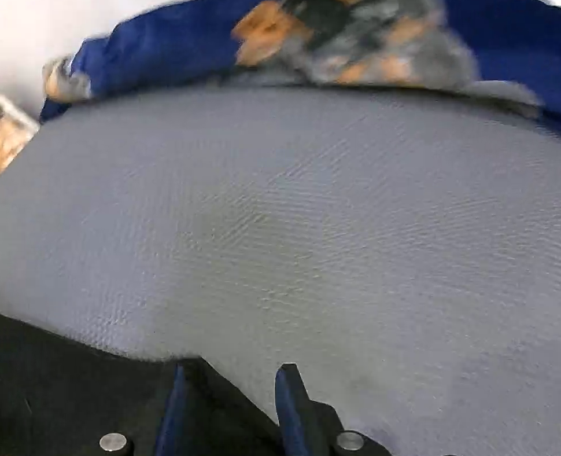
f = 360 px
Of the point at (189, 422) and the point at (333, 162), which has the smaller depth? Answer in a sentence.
It looks like the point at (189, 422) is nearer.
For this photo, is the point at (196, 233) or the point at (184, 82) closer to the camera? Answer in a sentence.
The point at (196, 233) sits closer.
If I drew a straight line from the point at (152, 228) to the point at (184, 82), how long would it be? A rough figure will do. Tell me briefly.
Around 23 centimetres.
